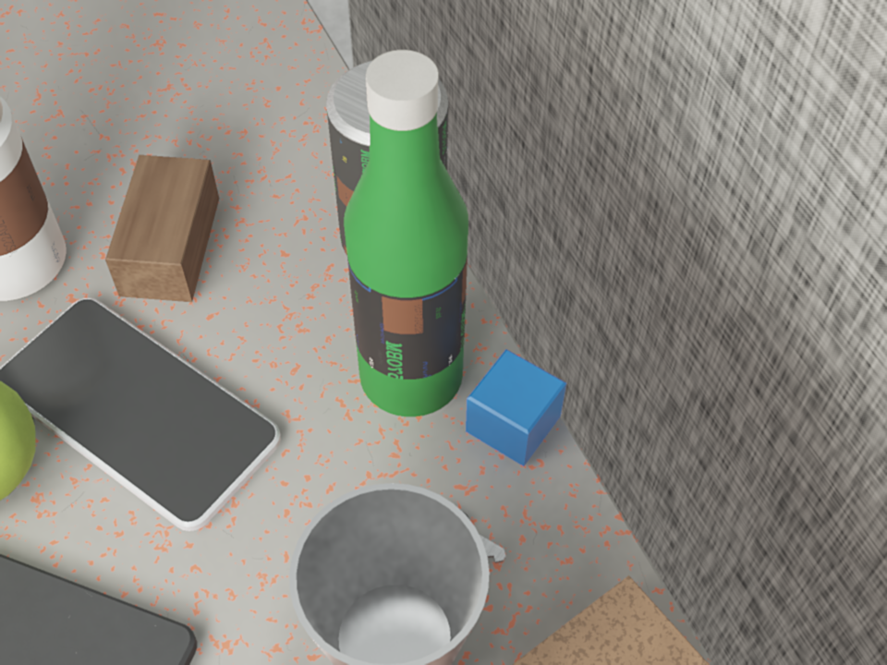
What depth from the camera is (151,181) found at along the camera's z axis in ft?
2.327

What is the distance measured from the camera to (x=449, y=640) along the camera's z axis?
1.919 ft

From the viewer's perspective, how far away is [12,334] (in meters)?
0.691

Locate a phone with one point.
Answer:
(140, 413)

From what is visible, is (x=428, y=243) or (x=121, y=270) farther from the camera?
(x=121, y=270)

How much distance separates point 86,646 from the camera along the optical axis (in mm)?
574

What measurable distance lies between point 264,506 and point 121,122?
1.010ft

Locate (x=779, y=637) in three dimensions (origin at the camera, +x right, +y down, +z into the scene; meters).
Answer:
(0.323, 0.293, 1.127)

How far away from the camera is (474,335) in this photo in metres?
0.693

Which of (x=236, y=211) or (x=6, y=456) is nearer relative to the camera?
(x=6, y=456)

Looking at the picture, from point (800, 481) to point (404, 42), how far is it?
832mm

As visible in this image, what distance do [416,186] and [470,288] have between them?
0.196m

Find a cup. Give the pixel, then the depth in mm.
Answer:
[389, 577], 596 mm

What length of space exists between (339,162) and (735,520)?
64.4 cm

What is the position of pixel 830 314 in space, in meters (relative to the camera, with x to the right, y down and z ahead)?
(0.280, -0.013, 0.848)

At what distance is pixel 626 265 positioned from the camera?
1.144 metres

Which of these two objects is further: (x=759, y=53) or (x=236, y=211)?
(x=759, y=53)

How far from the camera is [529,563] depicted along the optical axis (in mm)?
612

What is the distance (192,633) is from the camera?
0.580 metres
